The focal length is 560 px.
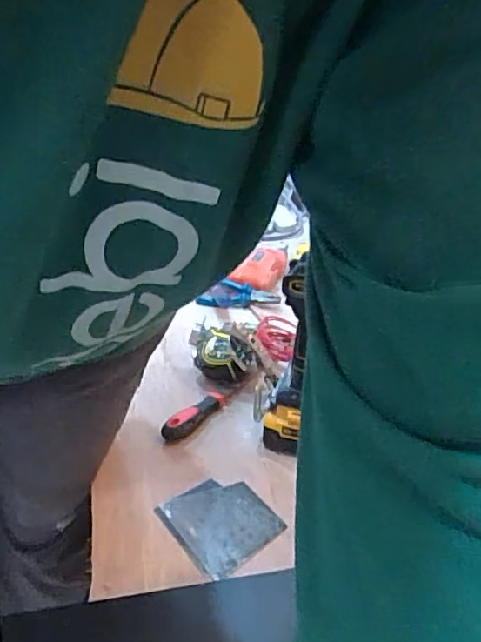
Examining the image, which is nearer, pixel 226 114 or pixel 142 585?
pixel 226 114

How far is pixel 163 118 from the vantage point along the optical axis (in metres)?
0.20

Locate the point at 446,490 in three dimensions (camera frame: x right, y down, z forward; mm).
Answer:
(69, 57, 191)

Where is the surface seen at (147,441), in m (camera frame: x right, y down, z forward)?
(-0.113, 0.146, 0.676)

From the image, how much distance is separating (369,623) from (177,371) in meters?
0.61

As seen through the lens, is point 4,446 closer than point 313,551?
No

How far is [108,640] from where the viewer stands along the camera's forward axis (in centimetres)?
42.3

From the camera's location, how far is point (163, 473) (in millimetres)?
630

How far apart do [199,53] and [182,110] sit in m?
0.02

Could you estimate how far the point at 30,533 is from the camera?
0.63 meters

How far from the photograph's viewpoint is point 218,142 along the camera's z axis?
0.669 ft

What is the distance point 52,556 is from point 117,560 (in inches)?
6.84

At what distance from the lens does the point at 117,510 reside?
574 mm

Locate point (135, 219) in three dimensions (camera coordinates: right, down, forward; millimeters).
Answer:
(-44, -42, 232)

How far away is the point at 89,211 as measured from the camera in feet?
0.75

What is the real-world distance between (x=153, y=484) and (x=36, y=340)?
37.2 cm

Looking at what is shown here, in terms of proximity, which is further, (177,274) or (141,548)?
(141,548)

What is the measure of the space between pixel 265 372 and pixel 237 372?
0.144ft

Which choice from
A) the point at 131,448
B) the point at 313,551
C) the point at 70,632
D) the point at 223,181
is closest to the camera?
the point at 223,181

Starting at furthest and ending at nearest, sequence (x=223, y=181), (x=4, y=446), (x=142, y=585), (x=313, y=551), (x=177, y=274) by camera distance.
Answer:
(x=4, y=446) > (x=142, y=585) > (x=177, y=274) > (x=313, y=551) > (x=223, y=181)

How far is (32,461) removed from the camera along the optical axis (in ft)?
1.80

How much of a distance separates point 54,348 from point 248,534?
1.142ft

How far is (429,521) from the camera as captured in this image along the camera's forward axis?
0.647 feet
